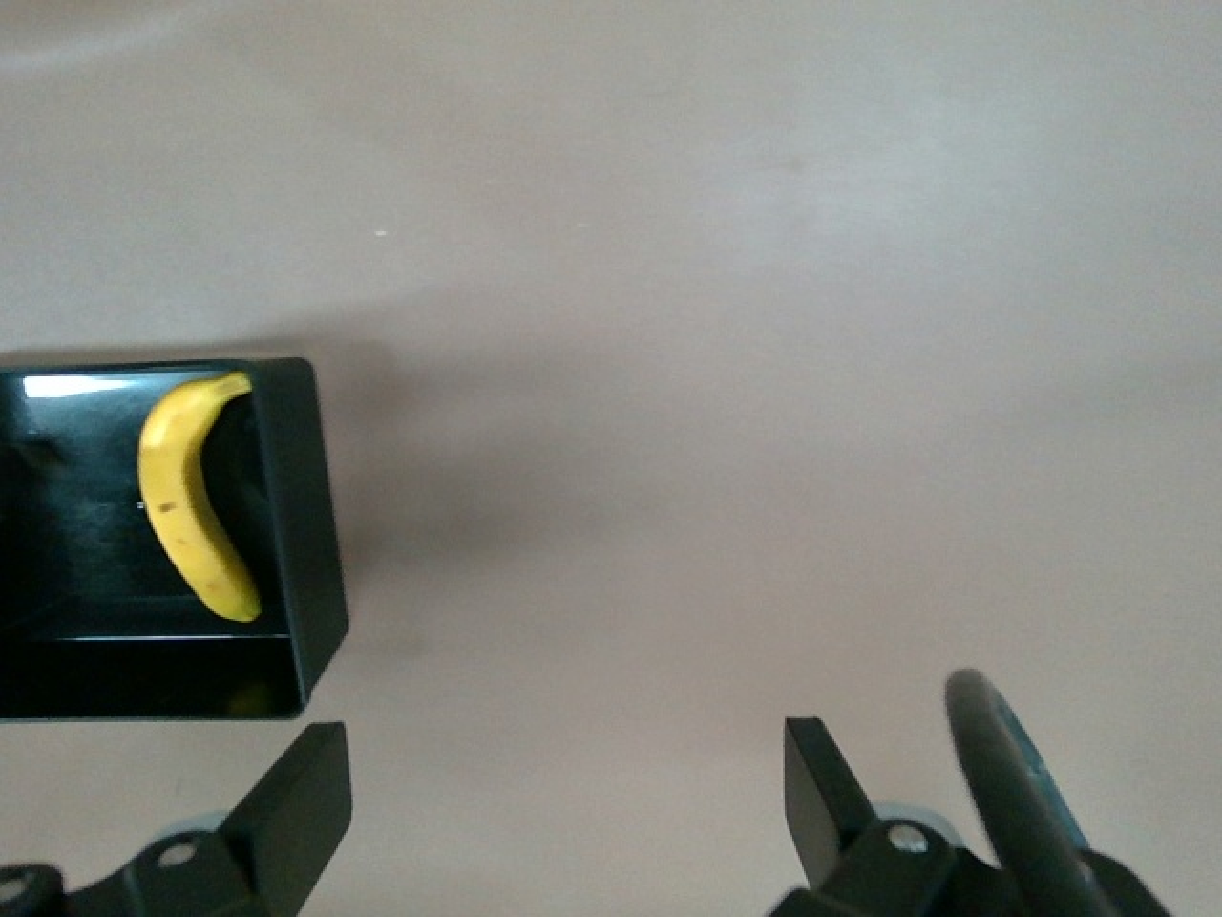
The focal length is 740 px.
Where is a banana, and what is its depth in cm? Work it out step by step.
Pixel: (193, 507)
Opposite edges: (192, 380), (202, 600)
Apparent size = √((202 - 192)² + (600 - 380)²) = 220 px
Actual size ≈ 16.1 cm
Distance = focal length · actual size / apparent size = 740 · 16.1 / 220 = 54.2 cm
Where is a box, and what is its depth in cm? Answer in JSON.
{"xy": [306, 516], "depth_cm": 50.7}
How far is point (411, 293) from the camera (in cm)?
53.1
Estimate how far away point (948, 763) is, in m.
0.591
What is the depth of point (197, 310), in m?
0.543
